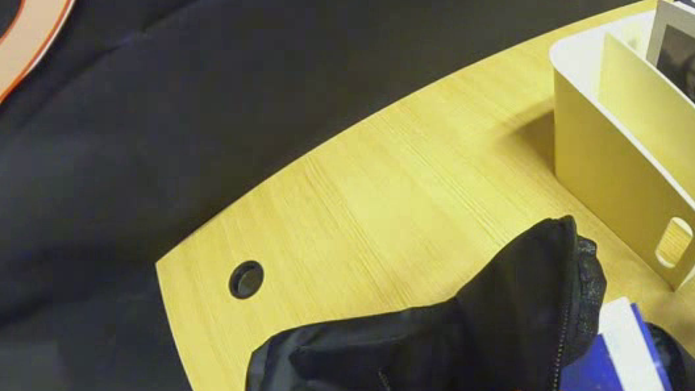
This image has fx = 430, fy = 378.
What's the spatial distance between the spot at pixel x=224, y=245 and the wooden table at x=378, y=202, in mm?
241

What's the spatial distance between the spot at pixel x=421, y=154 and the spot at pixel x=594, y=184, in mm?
240

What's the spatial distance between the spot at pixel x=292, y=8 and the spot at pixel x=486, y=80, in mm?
329

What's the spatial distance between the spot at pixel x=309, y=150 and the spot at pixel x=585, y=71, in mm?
403

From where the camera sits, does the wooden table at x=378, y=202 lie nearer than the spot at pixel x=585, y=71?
nope

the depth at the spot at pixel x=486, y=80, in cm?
60.3

